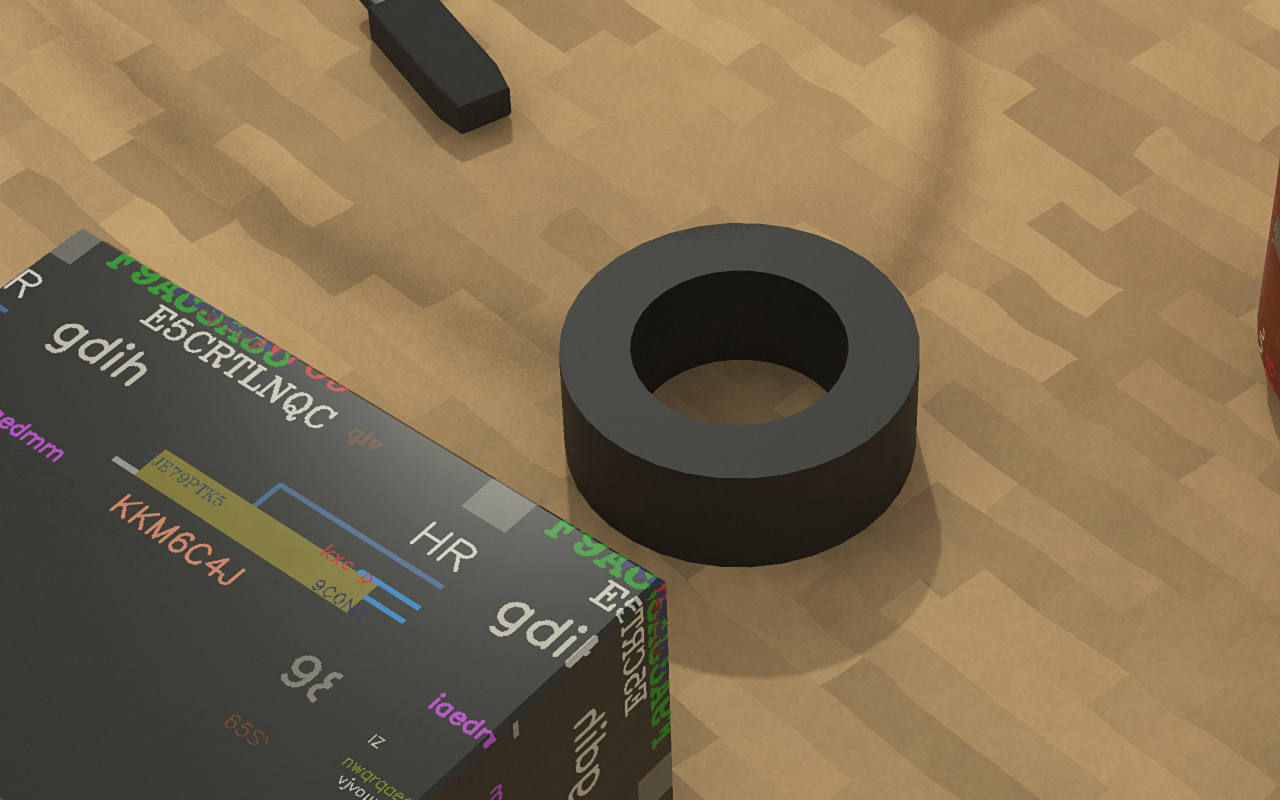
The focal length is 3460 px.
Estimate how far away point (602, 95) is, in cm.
57.5
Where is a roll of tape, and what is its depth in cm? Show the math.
Location: (739, 470)
Edge pixels: (561, 395), (917, 395)
Span in pixels = 917 − 561 = 356 px
True span ≈ 5.1 cm
Distance = focal length × true span ÷ span in pixels = 3460 × 5.1 ÷ 356 = 49.6 cm
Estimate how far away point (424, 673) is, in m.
0.406
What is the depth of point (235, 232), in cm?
55.4
